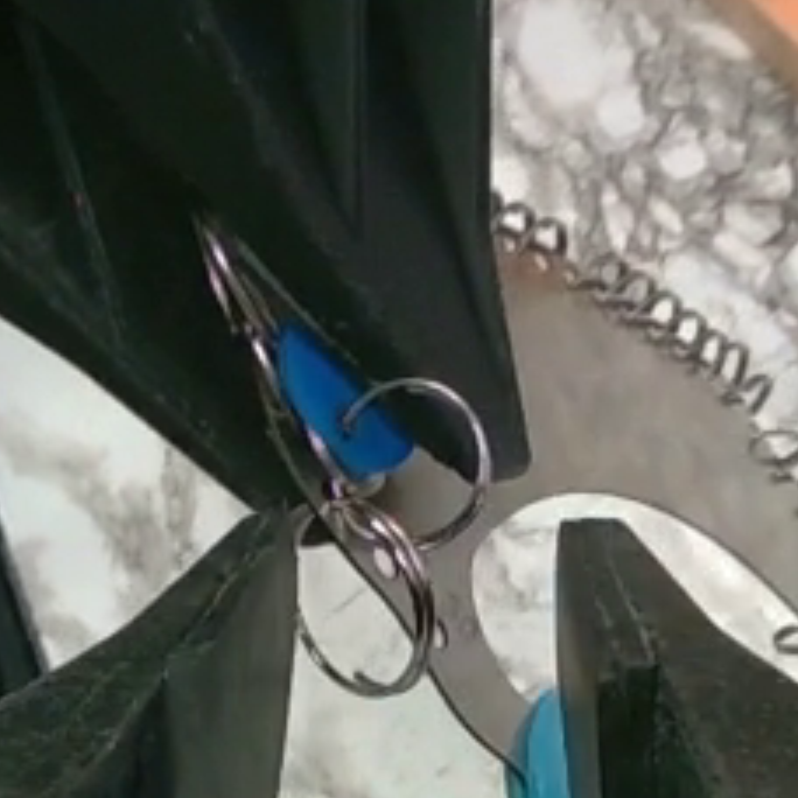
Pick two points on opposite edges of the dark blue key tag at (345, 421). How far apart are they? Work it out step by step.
Real size ≈ 1.9 cm
Edge pixels: (277, 349), (390, 468)
Size in pixels = sqrt((390 - 277)^2 + (468 - 349)^2) = 164 px
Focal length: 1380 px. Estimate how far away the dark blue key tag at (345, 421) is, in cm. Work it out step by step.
Depth = focal length * real size / size in pixels = 1380 * 1.9 / 164 = 16.0 cm
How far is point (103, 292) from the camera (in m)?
0.157
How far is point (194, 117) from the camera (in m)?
0.134
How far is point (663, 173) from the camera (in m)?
0.635
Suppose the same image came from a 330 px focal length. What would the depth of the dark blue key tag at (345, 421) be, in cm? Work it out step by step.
Depth = focal length * real size / size in pixels = 330 * 1.9 / 164 = 3.8 cm
